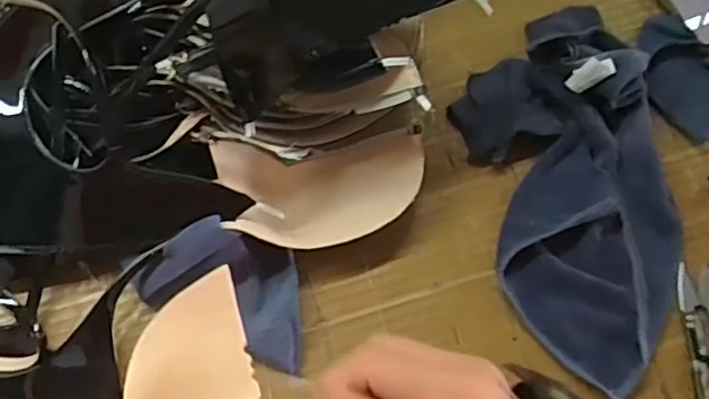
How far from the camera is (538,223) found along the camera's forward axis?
1.562ft

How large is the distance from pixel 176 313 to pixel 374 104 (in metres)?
0.17

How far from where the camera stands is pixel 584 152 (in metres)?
0.49

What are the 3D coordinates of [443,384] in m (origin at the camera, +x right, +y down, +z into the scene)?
(0.036, 0.077, 0.293)

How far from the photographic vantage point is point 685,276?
1.604ft

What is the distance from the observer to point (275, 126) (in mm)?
426

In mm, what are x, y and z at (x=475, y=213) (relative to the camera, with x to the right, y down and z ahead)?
(83, 9, 487)

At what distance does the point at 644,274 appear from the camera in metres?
0.48

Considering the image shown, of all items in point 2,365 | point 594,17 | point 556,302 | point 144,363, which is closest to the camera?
point 144,363

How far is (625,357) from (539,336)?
2.06 inches

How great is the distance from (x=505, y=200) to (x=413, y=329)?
0.12 m

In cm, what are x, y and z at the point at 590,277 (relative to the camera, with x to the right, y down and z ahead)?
(15.5, 5.1, 47.4)

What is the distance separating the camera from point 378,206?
0.45m

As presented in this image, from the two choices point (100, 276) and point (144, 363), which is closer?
point (144, 363)

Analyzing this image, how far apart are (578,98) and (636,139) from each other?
49 millimetres

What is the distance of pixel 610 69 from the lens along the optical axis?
0.47 m

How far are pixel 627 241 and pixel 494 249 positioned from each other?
0.09 metres

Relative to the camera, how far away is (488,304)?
467 millimetres

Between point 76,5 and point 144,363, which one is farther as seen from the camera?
point 76,5

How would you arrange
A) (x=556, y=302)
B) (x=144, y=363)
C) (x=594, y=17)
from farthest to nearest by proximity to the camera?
(x=594, y=17) > (x=556, y=302) > (x=144, y=363)

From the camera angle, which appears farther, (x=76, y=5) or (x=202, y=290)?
(x=76, y=5)

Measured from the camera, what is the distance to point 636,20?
547 mm

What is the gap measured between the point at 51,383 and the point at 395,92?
294mm
